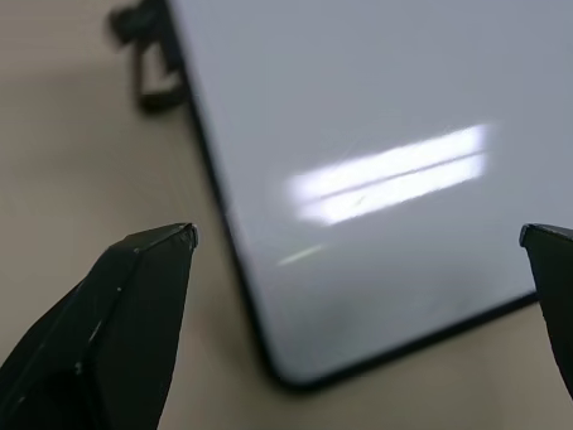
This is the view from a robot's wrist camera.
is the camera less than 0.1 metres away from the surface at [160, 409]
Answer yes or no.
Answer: Yes.
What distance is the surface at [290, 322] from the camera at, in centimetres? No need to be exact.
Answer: 15 centimetres.
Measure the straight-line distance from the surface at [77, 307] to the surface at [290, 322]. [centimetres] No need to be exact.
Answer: 9 centimetres.
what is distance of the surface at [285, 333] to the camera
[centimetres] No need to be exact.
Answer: 15 centimetres.
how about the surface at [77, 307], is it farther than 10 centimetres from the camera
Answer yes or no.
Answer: No.
